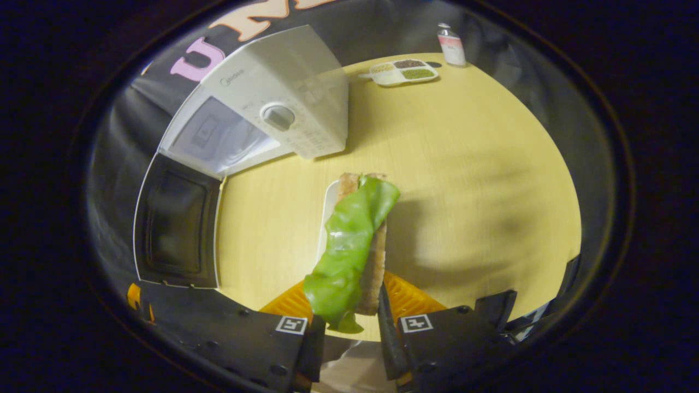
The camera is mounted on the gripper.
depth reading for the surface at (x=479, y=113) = 205 mm
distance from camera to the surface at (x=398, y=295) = 99 mm
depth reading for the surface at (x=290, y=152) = 351 mm
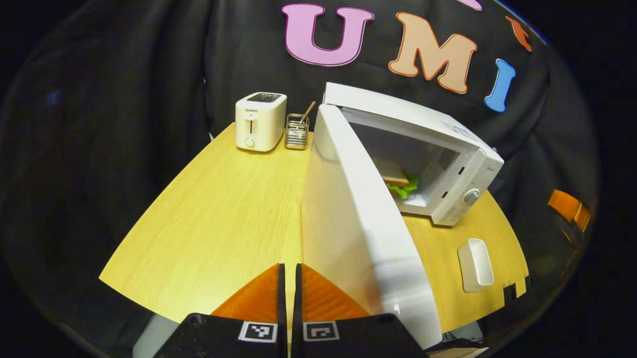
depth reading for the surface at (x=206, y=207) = 375 mm
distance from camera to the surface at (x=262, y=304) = 84 mm
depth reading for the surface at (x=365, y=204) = 136 mm
